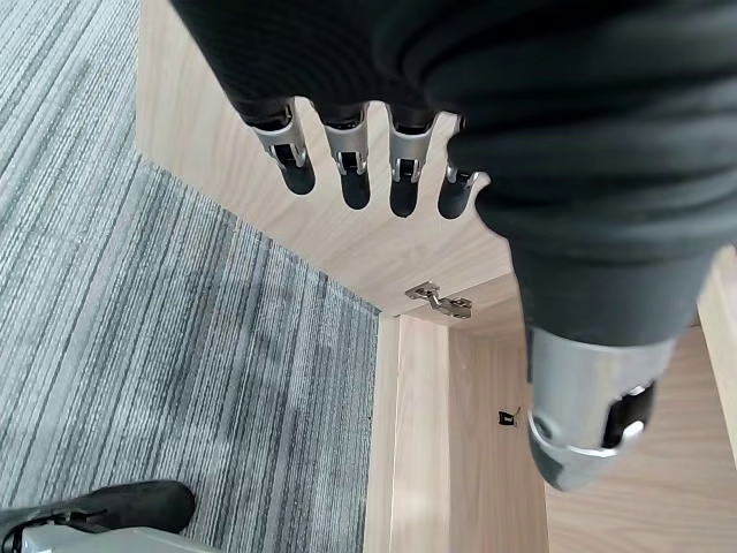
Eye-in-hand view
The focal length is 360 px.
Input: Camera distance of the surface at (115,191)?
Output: 45.4 centimeters.
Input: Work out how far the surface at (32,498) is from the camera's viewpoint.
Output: 34.6 centimeters.
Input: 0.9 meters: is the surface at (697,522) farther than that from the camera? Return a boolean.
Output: False
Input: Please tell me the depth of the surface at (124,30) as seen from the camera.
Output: 51.9 centimeters.
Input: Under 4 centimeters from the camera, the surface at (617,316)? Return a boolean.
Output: False
